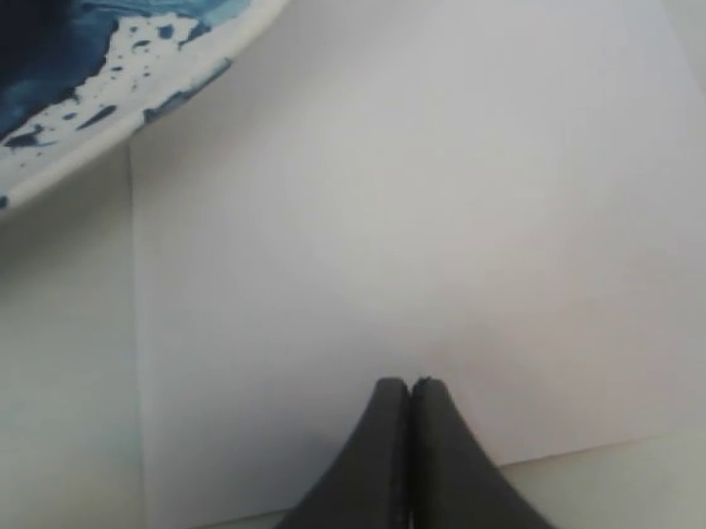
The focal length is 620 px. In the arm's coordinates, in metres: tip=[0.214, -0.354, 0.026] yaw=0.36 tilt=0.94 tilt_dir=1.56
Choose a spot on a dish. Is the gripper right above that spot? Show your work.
Dish: at (110, 56)
Going straight down, the gripper lands at: (387, 437)
Offset right in the picture ≈ -0.066 m
Offset up in the picture ≈ 0.060 m
Picture right, in the arm's axes = (cos(yaw), sin(yaw)) = (cos(0.36), sin(0.36)) = (0.936, 0.352)
Picture up, in the arm's axes = (-sin(yaw), cos(yaw)) = (-0.352, 0.936)
Move = offset right * picture right + offset up * picture up = -0.066 * (0.936, 0.352) + 0.060 * (-0.352, 0.936) = (-0.083, 0.033) m
New position = tip + move = (0.214, -0.354) + (-0.083, 0.033) = (0.131, -0.321) m
Length of the move = sqrt((-0.083)^2 + 0.033^2) = 0.089 m
Lined up (within 0.02 m)? 0.089 >= 0.02, so no
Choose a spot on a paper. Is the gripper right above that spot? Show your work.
Paper: at (475, 187)
Going straight down, the gripper lands at: (387, 437)
Offset right in the picture ≈ 0.026 m
Offset up in the picture ≈ 0.070 m
Picture right, in the arm's axes = (cos(yaw), sin(yaw)) = (cos(0.36), sin(0.36)) = (0.936, 0.352)
Picture up, in the arm's axes = (-sin(yaw), cos(yaw)) = (-0.352, 0.936)
Move = offset right * picture right + offset up * picture up = 0.026 * (0.936, 0.352) + 0.070 * (-0.352, 0.936) = (0.000, 0.075) m
New position = tip + move = (0.214, -0.354) + (0.000, 0.075) = (0.214, -0.279) m
Length of the move = sqrt(0.000^2 + 0.075^2) = 0.075 m
Lined up (within 0.02 m)? 0.075 >= 0.02, so no
